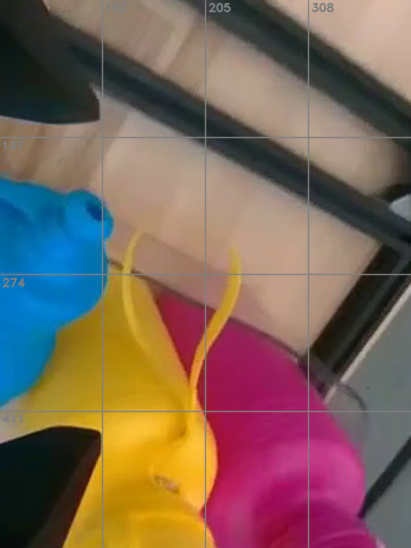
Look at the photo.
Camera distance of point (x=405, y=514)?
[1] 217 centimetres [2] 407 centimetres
1
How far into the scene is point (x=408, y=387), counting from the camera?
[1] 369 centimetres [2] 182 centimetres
2
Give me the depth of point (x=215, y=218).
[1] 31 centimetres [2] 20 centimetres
1
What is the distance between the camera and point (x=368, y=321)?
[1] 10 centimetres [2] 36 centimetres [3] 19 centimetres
2
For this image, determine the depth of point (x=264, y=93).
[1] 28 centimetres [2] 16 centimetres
1
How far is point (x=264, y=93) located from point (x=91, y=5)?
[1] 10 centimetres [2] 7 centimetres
1
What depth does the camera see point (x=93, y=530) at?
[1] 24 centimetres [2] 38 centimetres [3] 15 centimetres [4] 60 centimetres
3
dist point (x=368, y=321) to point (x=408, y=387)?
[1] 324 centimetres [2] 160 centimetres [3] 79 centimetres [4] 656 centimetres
2
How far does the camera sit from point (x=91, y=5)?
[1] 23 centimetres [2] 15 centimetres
1
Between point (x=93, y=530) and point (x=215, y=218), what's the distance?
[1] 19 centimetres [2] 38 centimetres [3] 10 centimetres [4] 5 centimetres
1
